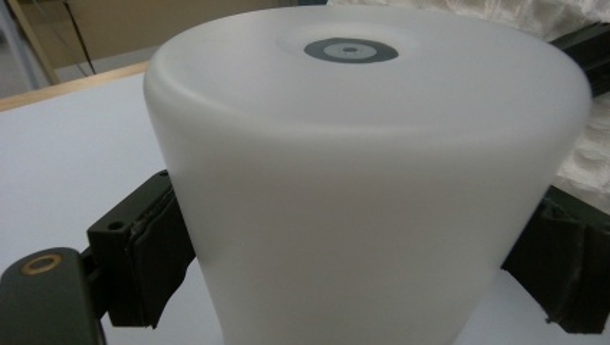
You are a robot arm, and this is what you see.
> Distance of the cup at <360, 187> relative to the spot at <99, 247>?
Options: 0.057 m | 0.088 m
0.057 m
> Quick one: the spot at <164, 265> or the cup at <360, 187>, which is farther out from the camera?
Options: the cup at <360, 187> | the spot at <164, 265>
the spot at <164, 265>
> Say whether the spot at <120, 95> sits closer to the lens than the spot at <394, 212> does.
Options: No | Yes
No
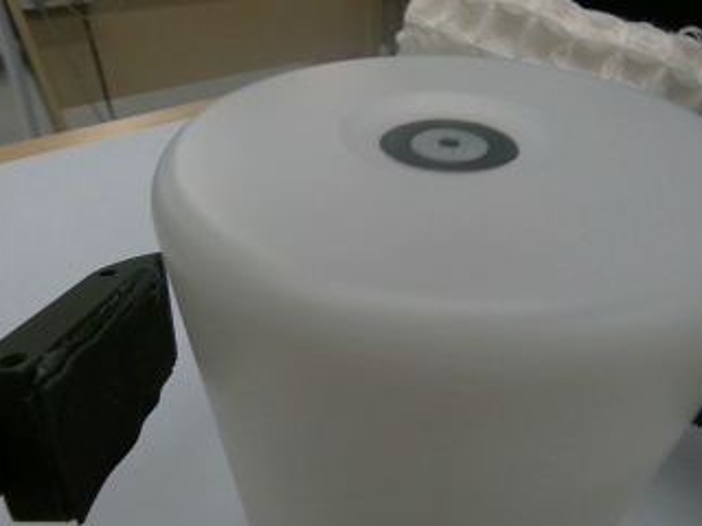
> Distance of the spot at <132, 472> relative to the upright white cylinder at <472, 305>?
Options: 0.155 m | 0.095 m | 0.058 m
0.155 m
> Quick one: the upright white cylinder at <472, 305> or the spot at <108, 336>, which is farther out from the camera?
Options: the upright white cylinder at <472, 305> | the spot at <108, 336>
the spot at <108, 336>
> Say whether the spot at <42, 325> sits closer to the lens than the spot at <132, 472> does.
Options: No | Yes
Yes
